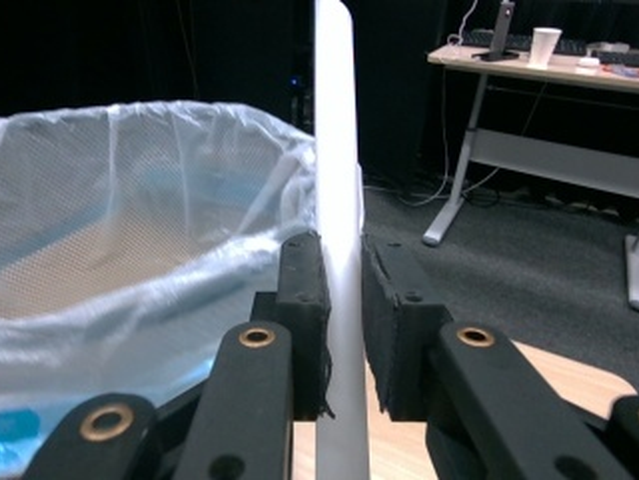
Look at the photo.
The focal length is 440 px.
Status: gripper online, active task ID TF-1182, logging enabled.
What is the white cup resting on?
The desk in the background
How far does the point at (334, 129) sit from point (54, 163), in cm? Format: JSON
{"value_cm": 26.9}
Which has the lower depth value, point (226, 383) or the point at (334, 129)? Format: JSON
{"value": "point (226, 383)"}
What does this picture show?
A black robotic gripper holds an upright white object beside a mesh bin with a clear plastic liner, with a desk in the background.
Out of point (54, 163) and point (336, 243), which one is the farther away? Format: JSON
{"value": "point (54, 163)"}
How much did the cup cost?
Can't tell from the photo
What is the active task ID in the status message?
TF-1182
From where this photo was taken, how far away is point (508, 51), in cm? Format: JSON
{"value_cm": 151.9}
